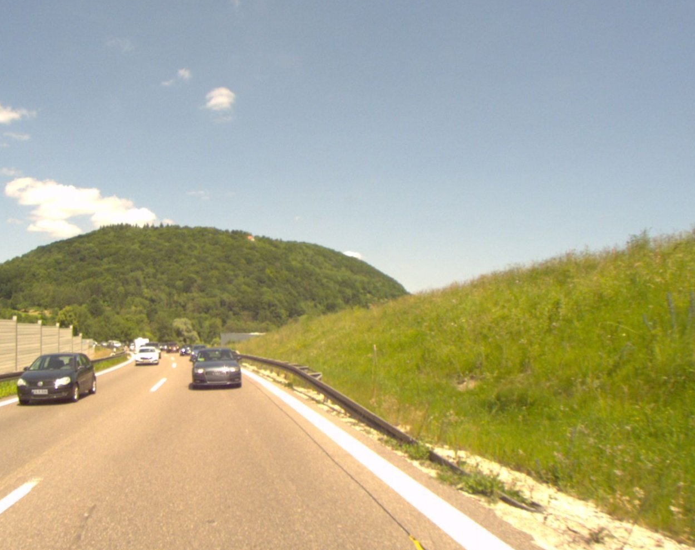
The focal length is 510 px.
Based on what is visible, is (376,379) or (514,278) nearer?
(376,379)

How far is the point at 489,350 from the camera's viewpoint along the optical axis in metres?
14.3

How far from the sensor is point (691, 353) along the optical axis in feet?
30.9

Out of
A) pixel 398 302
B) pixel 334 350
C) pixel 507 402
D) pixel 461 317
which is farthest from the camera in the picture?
pixel 398 302

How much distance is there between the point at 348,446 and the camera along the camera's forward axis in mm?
8187

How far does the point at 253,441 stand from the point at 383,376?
29.9 feet

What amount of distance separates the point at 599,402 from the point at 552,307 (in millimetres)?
5673

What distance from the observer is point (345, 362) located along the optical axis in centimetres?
2097

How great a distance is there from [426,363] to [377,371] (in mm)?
1725

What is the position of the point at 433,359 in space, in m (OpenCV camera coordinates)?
(2.42, 2.65, 16.49)

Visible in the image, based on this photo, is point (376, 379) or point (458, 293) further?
point (458, 293)

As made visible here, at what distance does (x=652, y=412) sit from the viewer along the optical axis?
26.9ft

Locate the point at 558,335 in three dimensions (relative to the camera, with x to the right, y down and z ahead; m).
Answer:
(4.42, 1.44, 12.76)

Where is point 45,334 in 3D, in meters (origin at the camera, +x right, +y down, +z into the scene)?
(-17.23, 3.14, 25.70)

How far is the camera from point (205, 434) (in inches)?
338

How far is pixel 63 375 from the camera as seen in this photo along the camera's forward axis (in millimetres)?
12874

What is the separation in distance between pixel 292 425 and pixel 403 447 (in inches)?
126

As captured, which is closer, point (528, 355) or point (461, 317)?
point (528, 355)

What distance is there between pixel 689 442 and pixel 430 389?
6409 mm

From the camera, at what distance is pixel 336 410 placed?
11.1 m

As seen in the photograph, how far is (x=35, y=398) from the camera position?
469 inches

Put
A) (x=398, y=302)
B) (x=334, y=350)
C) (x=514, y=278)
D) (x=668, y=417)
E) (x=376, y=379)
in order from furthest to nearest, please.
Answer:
(x=398, y=302)
(x=334, y=350)
(x=514, y=278)
(x=376, y=379)
(x=668, y=417)

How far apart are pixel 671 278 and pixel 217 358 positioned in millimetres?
13824
